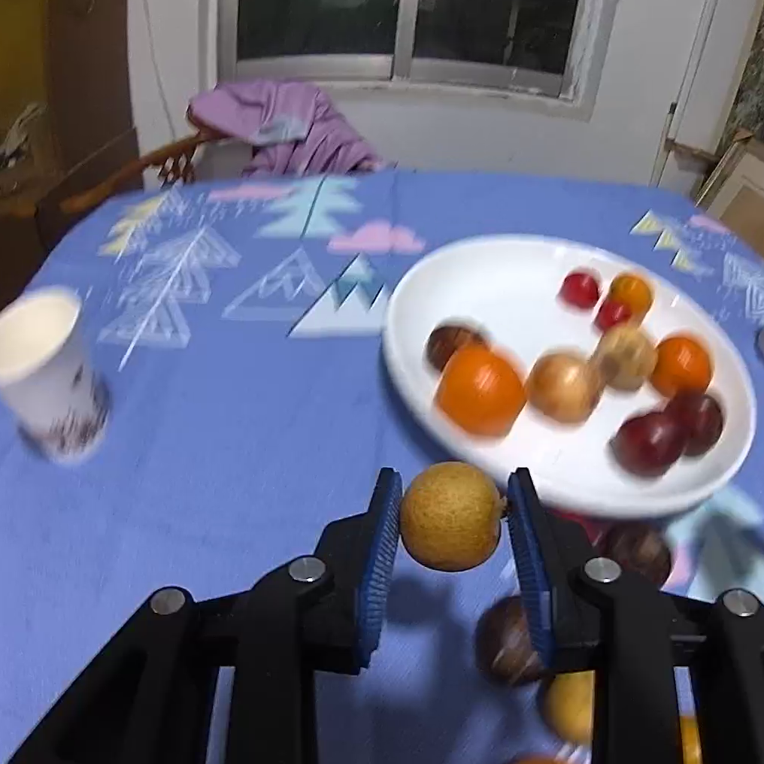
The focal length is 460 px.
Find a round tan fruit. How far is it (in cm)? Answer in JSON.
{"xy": [453, 506], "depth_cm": 11.0}
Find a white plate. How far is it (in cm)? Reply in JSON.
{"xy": [495, 282], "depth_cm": 36.3}
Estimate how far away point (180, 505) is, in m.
0.207
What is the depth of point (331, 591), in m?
0.077
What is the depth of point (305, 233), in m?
0.413
